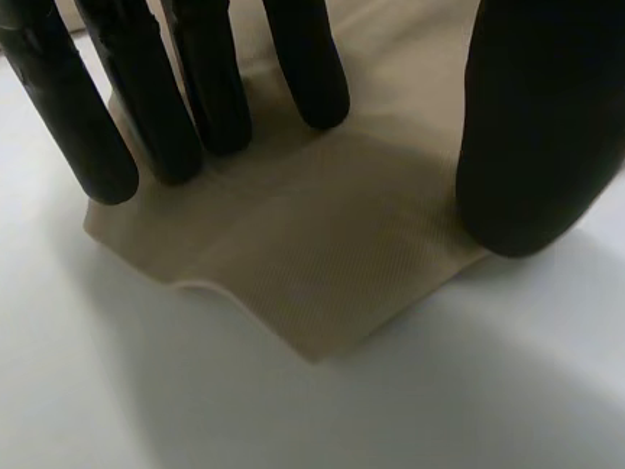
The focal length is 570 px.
the spot at pixel (x=609, y=468) distance from lens	9.6 centimeters
the spot at pixel (x=156, y=407) camera depth	12.1 centimeters
nearer to lens (the spot at pixel (x=518, y=439) / the spot at pixel (x=93, y=375))	the spot at pixel (x=518, y=439)
the spot at pixel (x=104, y=440) depth (from camera)	11.8 centimeters
the spot at pixel (x=554, y=332) depth (from camera)	11.3 centimeters
the spot at pixel (x=20, y=265) camera depth	16.9 centimeters
the spot at pixel (x=20, y=265) → the spot at pixel (x=554, y=332) length	14.7 centimeters
